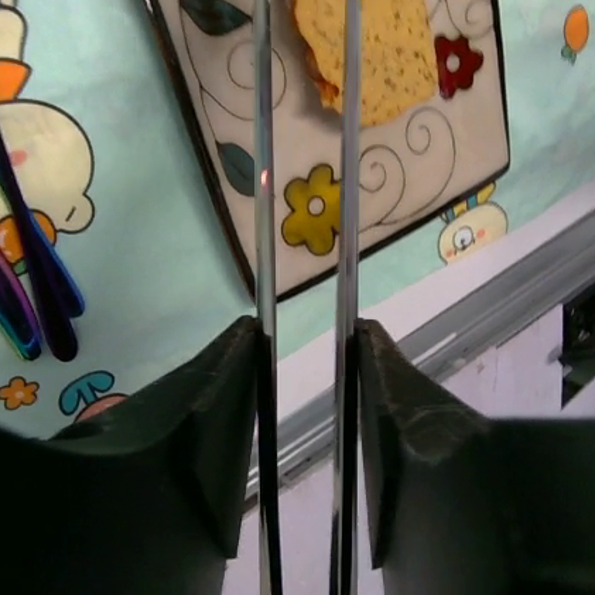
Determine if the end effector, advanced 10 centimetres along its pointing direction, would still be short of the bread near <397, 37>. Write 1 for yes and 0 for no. 1
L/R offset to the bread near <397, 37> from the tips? From here, 4.0 centimetres to the right.
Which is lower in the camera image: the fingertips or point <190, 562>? In the camera image, point <190, 562> appears lower than the fingertips.
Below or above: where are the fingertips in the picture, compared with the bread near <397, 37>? In the picture, the fingertips are below the bread near <397, 37>.
